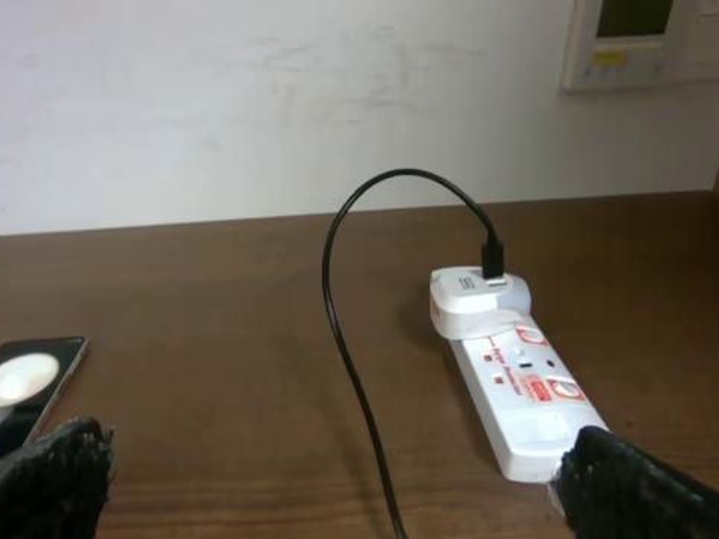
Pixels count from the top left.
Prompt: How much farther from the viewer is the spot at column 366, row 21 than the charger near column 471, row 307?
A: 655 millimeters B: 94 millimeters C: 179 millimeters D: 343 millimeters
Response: C: 179 millimeters

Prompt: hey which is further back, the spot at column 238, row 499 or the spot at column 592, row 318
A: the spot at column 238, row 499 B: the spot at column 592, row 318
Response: B: the spot at column 592, row 318

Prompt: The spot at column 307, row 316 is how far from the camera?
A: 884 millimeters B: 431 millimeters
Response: B: 431 millimeters

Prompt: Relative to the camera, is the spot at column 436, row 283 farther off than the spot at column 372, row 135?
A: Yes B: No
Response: B: No

